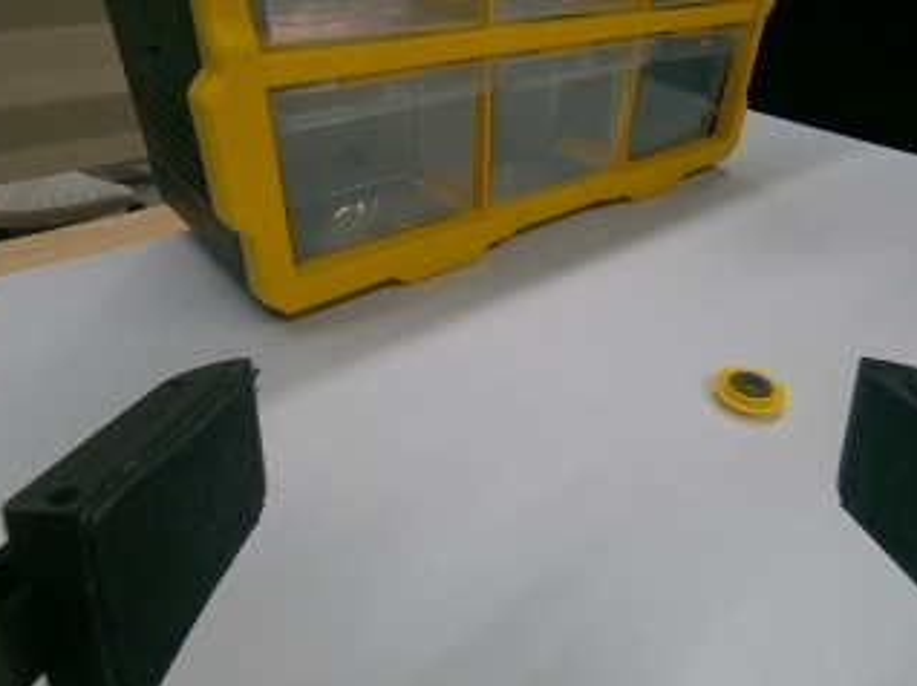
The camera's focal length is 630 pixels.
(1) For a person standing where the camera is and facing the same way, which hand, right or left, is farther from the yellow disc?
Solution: left
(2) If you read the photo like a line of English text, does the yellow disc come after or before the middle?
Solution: after
